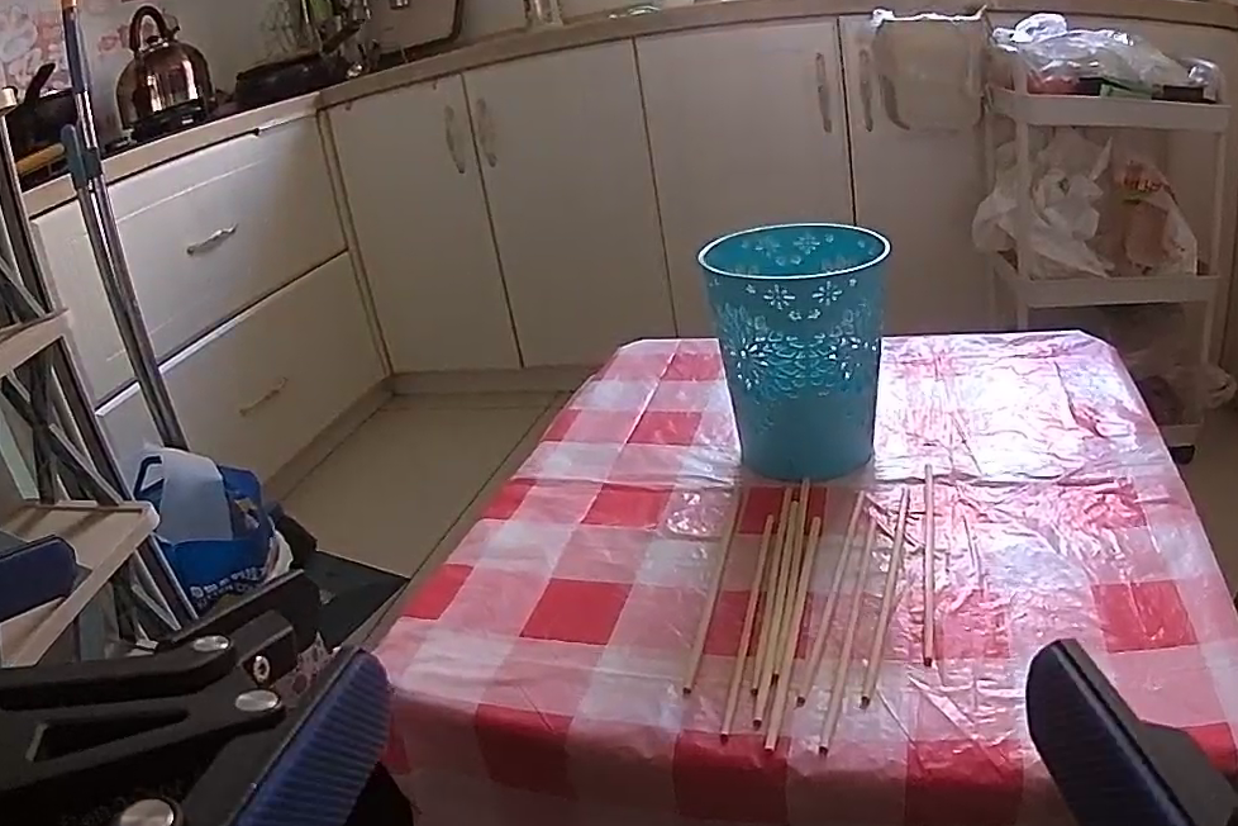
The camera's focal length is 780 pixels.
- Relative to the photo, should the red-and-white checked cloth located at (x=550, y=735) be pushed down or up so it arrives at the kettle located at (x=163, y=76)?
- Up.
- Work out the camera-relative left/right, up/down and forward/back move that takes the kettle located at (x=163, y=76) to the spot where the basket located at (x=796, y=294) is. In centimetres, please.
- Right: 124.8 centimetres, down: 70.3 centimetres, back: 79.0 centimetres.
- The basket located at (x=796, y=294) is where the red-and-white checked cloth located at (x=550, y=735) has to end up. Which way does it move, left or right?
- Right.
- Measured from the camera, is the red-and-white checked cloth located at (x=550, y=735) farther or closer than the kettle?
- Closer.
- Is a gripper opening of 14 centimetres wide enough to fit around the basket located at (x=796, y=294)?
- Yes.
